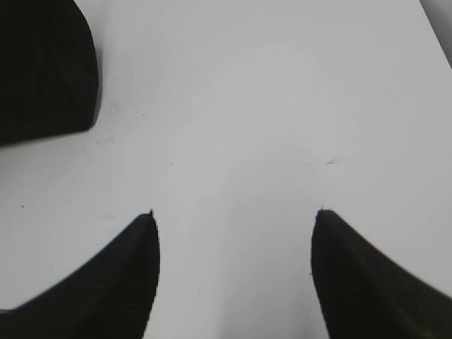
Input: Advance the TCP 60 cm along its approach direction: would it remain short of the bag at 45,66?
A) No
B) Yes
Output: A)
Input: To center the gripper on the bag at 45,66, go left or right?
A) right
B) left
Output: B)
Input: Before grasping, in my camera's picture, do I need to go up or down to point straight at the bag at 45,66?
A) up
B) down
Output: A)
